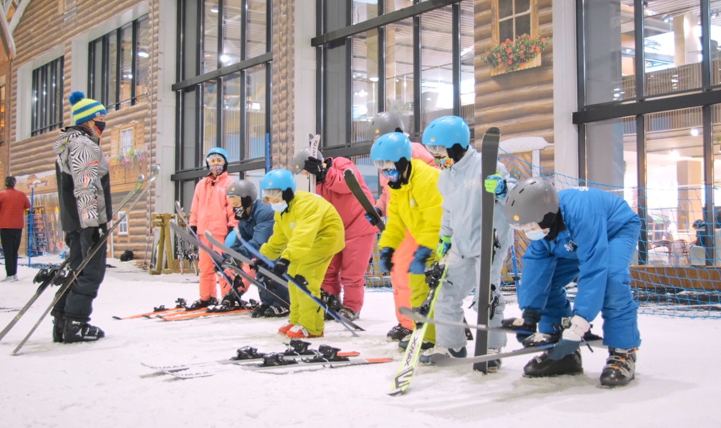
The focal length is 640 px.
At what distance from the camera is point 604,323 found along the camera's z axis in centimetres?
324

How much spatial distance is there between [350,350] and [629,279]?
1842mm

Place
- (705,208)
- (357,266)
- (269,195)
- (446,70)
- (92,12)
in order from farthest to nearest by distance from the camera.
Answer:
1. (92,12)
2. (446,70)
3. (705,208)
4. (357,266)
5. (269,195)

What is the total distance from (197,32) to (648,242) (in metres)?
11.9

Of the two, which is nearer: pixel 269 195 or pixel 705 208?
pixel 269 195

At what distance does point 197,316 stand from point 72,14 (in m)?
16.0

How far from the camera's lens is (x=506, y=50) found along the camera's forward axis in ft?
27.7

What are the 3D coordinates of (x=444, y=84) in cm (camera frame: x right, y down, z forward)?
(131, -203, 992)

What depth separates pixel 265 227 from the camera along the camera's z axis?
19.3 ft

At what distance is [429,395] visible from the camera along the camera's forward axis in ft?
9.68

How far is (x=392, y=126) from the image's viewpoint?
5.25 meters

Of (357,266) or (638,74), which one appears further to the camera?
(638,74)

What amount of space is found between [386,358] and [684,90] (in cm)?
557

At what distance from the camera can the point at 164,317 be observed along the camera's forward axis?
597 centimetres

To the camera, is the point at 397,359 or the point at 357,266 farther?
the point at 357,266

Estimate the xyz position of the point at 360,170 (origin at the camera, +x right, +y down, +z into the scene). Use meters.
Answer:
(0.01, -0.77, 11.26)

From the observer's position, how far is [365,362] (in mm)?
3703

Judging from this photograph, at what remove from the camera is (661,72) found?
7.68 metres

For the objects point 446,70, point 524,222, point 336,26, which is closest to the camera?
point 524,222

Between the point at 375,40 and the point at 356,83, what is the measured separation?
88 centimetres

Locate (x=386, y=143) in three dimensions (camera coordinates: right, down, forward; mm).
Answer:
(165, -448, 4016)

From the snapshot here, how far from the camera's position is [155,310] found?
251 inches

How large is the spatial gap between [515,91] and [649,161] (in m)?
1.88
